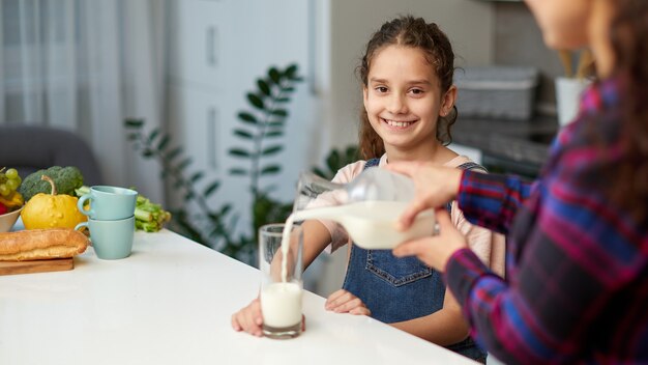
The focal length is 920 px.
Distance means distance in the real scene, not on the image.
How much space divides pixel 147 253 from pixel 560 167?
3.89 ft

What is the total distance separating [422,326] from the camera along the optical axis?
67.7 inches

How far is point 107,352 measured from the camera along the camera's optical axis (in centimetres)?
140

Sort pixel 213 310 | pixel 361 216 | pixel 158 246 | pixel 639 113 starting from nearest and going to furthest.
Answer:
pixel 639 113, pixel 361 216, pixel 213 310, pixel 158 246

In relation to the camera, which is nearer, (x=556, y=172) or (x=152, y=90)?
(x=556, y=172)

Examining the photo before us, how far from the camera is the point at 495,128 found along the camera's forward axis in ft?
10.7

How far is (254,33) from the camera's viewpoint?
12.3 feet

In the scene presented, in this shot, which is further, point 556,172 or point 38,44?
point 38,44

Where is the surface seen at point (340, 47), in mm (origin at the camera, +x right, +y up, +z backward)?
(58, 488, -3318)

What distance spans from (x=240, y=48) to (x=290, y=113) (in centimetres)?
41

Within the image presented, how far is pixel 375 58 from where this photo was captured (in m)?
1.92

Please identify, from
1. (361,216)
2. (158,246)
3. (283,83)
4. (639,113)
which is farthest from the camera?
(283,83)

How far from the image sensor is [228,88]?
394 cm

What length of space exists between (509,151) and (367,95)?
1.15 meters

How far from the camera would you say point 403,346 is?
1419 millimetres

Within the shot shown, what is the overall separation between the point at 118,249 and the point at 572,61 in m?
2.14

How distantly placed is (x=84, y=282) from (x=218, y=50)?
236 centimetres

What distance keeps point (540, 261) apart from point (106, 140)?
3.21 m

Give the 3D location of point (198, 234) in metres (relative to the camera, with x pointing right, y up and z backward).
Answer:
(-0.49, -0.20, -3.60)

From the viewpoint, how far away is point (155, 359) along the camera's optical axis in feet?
4.50

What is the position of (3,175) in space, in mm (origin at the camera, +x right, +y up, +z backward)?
(-686, 14, -1970)

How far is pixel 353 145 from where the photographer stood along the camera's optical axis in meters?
3.35

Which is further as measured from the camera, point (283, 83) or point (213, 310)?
point (283, 83)
